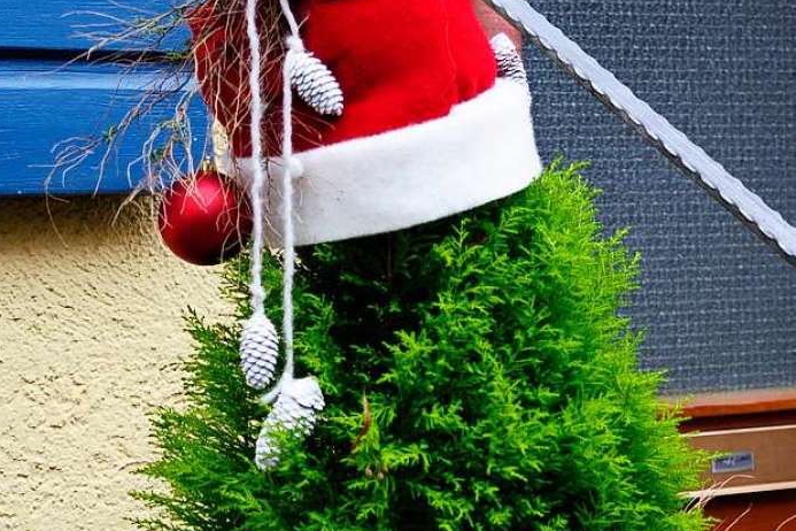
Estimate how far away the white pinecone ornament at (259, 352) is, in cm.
245.0
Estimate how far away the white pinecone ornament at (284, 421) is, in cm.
243.3
